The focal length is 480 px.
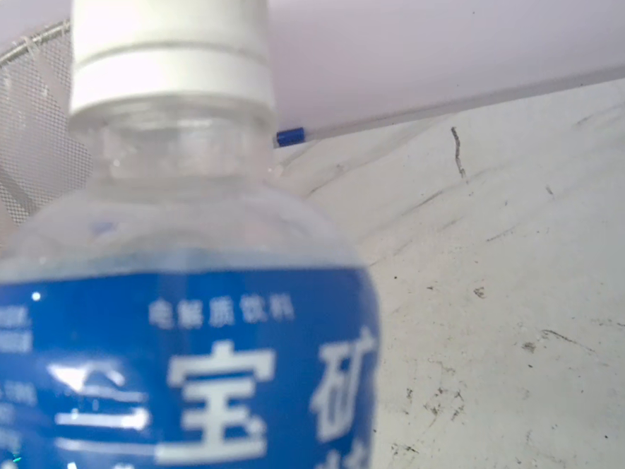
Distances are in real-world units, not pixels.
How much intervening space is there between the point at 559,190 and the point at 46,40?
46.7 centimetres

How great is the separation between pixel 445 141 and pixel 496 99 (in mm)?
91

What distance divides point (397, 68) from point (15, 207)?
44.5 centimetres

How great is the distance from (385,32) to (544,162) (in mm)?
199

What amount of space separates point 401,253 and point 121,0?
46.4 cm

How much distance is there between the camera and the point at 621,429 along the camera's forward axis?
1.292ft

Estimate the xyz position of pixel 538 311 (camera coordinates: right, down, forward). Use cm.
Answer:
(17.1, 6.1, 45.4)

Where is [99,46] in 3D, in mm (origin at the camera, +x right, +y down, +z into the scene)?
(-27, -23, 57)

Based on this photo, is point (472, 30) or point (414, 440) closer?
point (414, 440)

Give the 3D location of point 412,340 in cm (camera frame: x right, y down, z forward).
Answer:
(7.9, 8.7, 45.3)

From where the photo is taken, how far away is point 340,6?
0.55 m

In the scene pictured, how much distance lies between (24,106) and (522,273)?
443 mm

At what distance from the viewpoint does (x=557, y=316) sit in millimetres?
450

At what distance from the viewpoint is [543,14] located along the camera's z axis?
576 millimetres

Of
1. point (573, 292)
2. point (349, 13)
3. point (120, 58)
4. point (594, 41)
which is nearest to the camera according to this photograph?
point (120, 58)

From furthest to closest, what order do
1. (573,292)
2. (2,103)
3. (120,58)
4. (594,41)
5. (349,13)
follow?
(594,41) → (349,13) → (573,292) → (2,103) → (120,58)

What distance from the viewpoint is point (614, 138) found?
54.9 cm

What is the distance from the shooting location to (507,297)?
1.527 ft

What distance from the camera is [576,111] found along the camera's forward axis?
0.58 meters

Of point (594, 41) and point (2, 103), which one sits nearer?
point (2, 103)

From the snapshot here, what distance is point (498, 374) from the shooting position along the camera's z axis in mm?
426

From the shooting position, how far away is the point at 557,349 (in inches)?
17.04

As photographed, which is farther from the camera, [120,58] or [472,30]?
[472,30]
